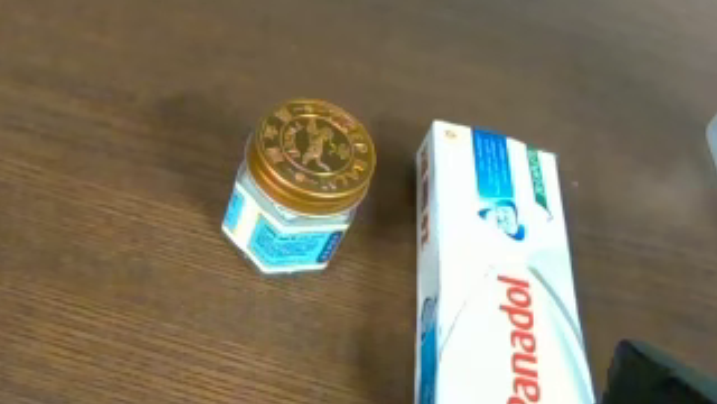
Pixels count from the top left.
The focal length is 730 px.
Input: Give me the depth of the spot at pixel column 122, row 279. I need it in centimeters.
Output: Close to 23.6 centimeters.
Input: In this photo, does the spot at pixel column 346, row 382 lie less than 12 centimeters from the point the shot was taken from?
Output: no
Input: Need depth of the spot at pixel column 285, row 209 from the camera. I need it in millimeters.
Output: The camera is 221 millimeters from the spot at pixel column 285, row 209.
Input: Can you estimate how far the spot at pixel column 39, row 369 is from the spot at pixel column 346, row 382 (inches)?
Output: Around 3.8 inches, point to point.
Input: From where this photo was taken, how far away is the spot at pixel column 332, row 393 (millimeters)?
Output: Depth: 238 millimeters.
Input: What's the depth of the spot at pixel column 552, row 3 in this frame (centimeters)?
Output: That's 41.2 centimeters.
